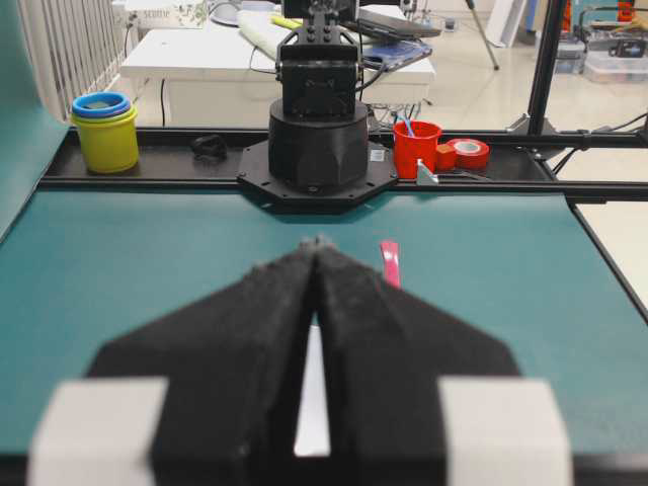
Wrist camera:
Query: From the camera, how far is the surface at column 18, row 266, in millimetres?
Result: Around 635 millimetres.
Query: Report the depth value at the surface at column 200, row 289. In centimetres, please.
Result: Around 62.2 centimetres.
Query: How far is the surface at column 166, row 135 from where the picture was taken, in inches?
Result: Around 35.5 inches.
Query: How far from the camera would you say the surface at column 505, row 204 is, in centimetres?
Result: Around 80.3 centimetres.
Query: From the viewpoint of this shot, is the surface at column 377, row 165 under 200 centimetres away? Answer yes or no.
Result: Yes.
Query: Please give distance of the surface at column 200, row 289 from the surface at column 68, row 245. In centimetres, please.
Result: Around 16.2 centimetres.
